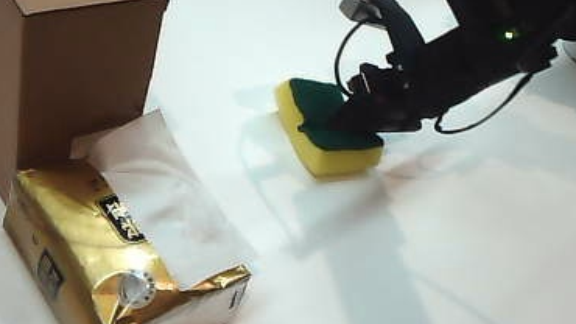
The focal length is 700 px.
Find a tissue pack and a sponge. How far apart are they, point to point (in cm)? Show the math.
Tissue pack: pixel (119, 302), depth ≈ 40.1 cm
Sponge: pixel (305, 103), depth ≈ 64.1 cm
Offset across the image ≈ 16.8 cm
Depth offset = 64.1 - 40.1 = 24.0 cm
Total distance = sqrt(offset across the image^2 + depth offset^2) = sqrt(16.8^2 + 24.0^2) = 29.3 cm
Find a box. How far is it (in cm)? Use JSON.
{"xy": [28, 17], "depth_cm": 38.1}
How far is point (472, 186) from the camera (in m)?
0.68
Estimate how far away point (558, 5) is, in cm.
50.2
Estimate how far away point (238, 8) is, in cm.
79.3
